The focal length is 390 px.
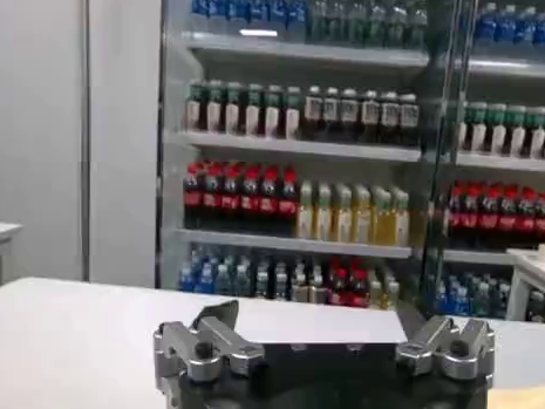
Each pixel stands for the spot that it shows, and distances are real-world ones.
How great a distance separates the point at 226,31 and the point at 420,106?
2.498ft

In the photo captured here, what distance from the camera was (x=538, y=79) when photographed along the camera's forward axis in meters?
1.424

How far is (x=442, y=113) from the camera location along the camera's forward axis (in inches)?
48.62

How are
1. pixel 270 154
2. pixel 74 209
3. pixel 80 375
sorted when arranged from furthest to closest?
1. pixel 74 209
2. pixel 270 154
3. pixel 80 375

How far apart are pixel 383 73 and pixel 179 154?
85.9 centimetres

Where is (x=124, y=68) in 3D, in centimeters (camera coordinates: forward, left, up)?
(199.8, 73.7, 68.1)

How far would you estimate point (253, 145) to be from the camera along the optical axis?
1397 mm

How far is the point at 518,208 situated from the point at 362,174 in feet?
2.068

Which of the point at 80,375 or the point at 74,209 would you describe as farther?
the point at 74,209

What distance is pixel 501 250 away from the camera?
1.363 meters

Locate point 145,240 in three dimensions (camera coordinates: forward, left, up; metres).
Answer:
(2.100, 0.670, -0.195)

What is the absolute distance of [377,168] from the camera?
1.714m

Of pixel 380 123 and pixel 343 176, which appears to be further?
pixel 343 176

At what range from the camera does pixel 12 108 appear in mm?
2067

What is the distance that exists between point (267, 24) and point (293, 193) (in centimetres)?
62.2

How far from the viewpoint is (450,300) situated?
4.630ft

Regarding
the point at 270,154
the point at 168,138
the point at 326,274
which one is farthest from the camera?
the point at 270,154

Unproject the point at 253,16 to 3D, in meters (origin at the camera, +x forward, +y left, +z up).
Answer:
(1.409, 0.065, 0.674)

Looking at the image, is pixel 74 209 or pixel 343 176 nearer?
pixel 343 176

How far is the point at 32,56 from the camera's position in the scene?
2028mm

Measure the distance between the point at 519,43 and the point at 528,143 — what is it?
36.2 centimetres

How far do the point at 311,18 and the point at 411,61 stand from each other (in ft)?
1.295

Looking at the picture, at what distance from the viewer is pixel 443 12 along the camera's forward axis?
1266 mm
